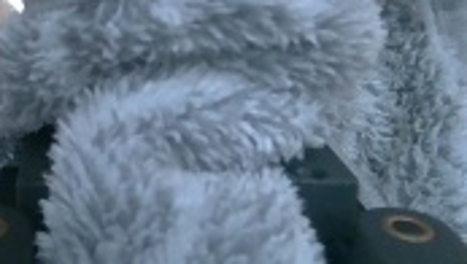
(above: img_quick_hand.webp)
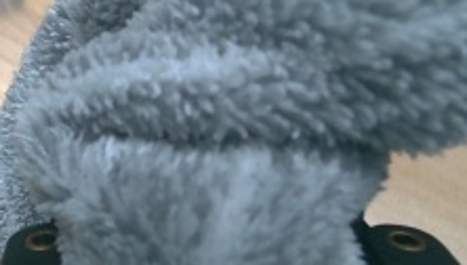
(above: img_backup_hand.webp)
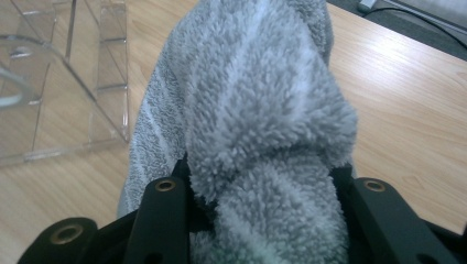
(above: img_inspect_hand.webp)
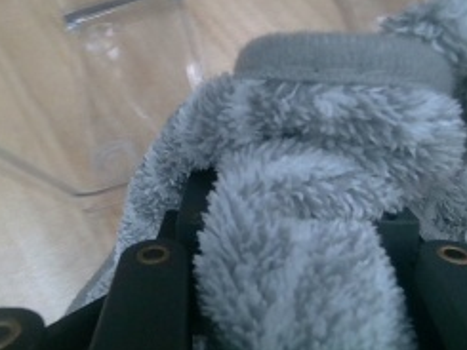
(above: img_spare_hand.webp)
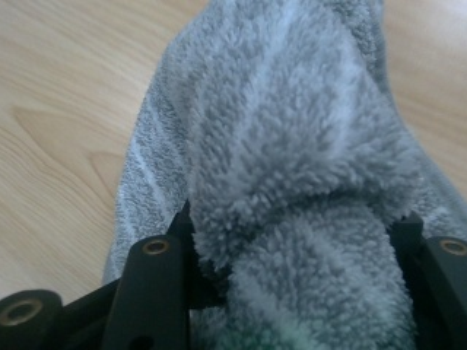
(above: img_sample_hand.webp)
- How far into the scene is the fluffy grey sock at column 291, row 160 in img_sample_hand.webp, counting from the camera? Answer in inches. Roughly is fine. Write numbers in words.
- Three inches.
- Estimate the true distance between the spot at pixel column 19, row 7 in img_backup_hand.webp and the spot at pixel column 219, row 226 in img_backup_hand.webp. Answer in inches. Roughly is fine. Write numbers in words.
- Nine inches.
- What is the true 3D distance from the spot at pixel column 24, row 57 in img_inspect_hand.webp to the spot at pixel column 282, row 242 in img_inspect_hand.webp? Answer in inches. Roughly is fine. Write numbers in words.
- Fifteen inches.
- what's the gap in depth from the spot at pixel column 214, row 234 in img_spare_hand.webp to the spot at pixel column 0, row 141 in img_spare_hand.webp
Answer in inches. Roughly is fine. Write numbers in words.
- Three inches.
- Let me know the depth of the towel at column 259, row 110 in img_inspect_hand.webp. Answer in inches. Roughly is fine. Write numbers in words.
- Three inches.
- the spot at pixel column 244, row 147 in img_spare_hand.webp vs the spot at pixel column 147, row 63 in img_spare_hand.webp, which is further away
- The spot at pixel column 147, row 63 in img_spare_hand.webp.
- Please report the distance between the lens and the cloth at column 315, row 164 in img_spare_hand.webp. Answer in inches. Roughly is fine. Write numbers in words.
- Three inches.
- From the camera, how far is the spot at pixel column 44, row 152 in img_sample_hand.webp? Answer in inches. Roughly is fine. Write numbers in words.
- Seven inches.
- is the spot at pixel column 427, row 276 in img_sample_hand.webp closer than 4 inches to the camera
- Yes.
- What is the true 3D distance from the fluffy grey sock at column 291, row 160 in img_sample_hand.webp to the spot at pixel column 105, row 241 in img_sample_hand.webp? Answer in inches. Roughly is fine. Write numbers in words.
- Five inches.
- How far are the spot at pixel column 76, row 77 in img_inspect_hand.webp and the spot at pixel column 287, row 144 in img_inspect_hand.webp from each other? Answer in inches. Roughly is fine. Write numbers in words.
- Twelve inches.
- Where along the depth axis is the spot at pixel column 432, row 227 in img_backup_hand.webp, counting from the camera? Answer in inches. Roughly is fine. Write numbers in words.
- Eight inches.
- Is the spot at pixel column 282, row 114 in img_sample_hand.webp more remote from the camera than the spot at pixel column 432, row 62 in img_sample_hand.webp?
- No.
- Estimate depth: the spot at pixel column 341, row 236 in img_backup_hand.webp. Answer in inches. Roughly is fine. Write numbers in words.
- Three inches.
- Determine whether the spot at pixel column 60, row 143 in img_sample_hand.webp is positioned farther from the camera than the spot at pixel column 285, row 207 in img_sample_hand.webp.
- Yes.
